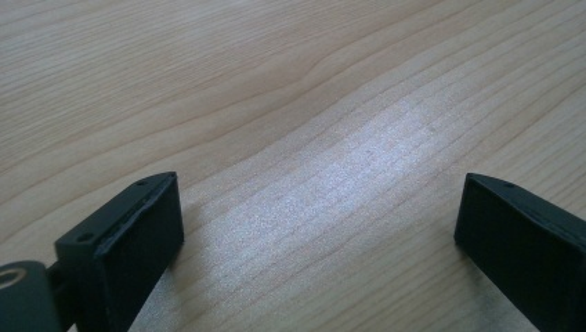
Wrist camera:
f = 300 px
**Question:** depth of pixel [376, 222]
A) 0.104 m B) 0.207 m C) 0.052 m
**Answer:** A) 0.104 m

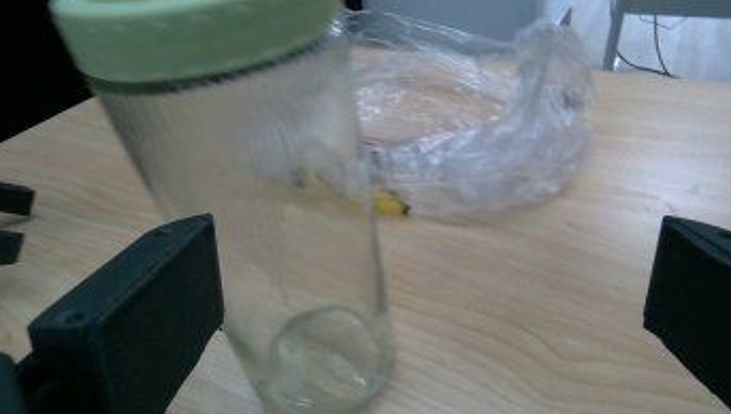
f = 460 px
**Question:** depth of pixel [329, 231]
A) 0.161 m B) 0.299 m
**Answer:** A) 0.161 m

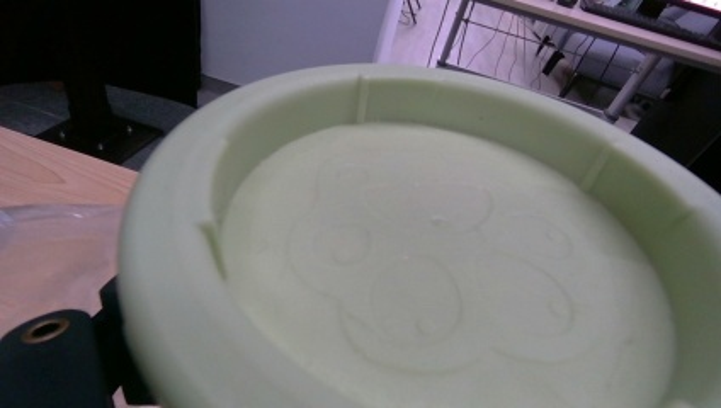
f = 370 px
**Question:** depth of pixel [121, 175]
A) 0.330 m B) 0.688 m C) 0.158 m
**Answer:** A) 0.330 m

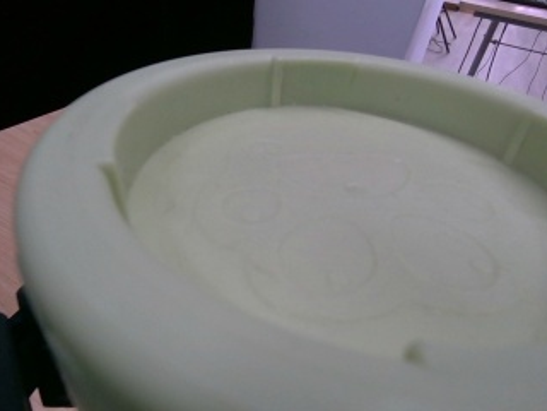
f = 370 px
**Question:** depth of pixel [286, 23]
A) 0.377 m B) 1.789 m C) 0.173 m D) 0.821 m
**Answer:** B) 1.789 m

